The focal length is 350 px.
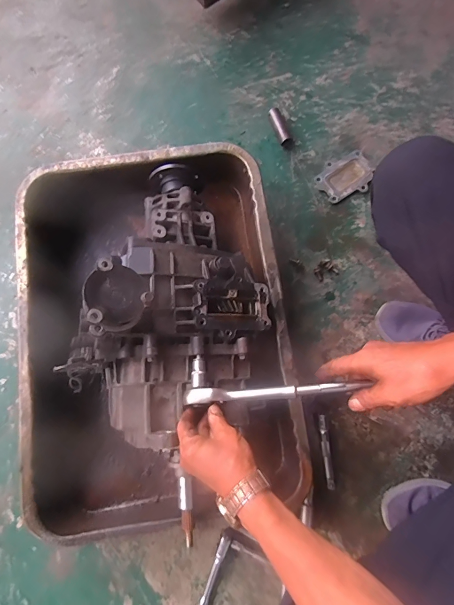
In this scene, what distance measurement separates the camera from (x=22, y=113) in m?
0.77

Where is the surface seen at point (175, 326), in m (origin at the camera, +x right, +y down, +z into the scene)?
(-0.073, 0.034, 0.495)

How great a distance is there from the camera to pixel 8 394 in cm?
65.4

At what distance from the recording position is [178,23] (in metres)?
0.80

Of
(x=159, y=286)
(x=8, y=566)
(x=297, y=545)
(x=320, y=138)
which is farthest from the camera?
(x=320, y=138)

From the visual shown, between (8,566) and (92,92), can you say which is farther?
(92,92)

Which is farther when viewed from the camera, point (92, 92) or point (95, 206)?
point (92, 92)

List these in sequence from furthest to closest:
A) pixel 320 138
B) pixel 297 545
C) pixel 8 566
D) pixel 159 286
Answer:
pixel 320 138
pixel 8 566
pixel 159 286
pixel 297 545

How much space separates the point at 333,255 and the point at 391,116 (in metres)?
0.35

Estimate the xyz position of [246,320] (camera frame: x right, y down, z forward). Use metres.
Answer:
(0.030, 0.027, 0.533)

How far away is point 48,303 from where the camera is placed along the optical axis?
0.62 meters

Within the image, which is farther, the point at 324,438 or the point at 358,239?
the point at 358,239

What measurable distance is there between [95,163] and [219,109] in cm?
31.1

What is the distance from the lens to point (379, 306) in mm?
696

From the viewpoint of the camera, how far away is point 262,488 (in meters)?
0.36

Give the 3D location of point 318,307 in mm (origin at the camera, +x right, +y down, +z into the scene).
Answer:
(180, 10, 692)

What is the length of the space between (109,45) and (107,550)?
101.4 cm

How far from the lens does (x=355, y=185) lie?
2.418 feet

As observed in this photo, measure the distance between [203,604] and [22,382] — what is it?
18.40 inches

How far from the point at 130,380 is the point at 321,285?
423mm

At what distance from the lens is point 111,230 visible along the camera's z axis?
0.71 meters

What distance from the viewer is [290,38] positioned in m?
0.79

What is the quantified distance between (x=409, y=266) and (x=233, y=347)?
258mm
